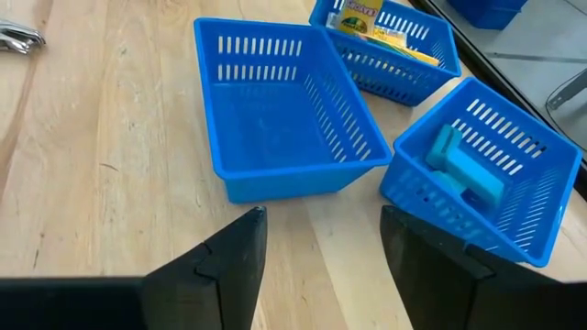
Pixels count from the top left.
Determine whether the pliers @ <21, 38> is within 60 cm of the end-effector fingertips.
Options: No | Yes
Yes
